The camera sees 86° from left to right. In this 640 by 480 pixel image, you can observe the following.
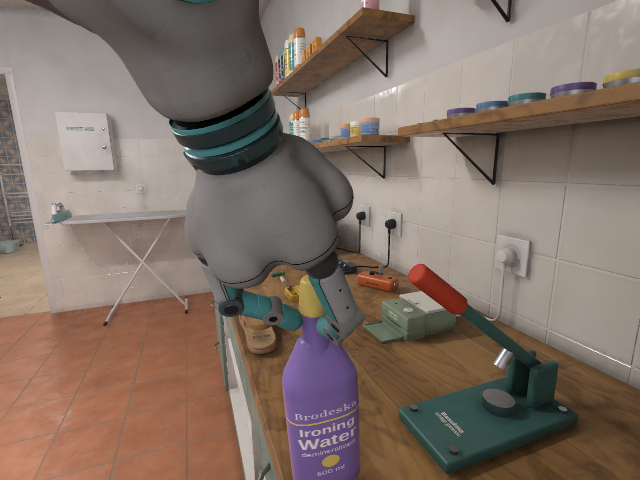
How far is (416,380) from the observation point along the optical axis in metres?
0.617

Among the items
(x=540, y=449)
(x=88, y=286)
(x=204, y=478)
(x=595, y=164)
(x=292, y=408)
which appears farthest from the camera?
(x=88, y=286)

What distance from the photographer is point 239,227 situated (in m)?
0.204

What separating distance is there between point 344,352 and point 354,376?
28mm

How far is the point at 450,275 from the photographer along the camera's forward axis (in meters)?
1.000

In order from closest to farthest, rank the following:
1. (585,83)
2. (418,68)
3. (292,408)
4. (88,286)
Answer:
(292,408) < (585,83) < (418,68) < (88,286)

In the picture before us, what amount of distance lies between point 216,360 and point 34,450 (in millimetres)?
962

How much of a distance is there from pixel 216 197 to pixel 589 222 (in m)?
0.709

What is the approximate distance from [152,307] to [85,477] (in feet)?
6.167

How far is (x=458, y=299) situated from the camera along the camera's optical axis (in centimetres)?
43.3

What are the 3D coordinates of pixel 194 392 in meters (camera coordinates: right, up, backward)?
(-0.719, -0.874, -1.974)

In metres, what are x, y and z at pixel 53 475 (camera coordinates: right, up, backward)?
(-1.124, -0.993, -1.453)

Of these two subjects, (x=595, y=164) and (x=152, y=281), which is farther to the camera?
(x=152, y=281)

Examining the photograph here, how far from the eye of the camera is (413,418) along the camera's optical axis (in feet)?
1.640

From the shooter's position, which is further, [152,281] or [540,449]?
[152,281]

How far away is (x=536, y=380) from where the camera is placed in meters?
0.503

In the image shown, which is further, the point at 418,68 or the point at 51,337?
the point at 51,337

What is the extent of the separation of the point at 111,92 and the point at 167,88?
3484 mm

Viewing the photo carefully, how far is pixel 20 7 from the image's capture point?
2.627m

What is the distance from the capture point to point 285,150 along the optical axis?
0.675 ft

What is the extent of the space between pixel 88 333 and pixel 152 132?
5.832 ft

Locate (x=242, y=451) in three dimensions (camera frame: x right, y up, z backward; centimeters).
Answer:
(-32.4, -88.4, -144.1)

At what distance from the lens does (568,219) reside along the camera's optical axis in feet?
2.204
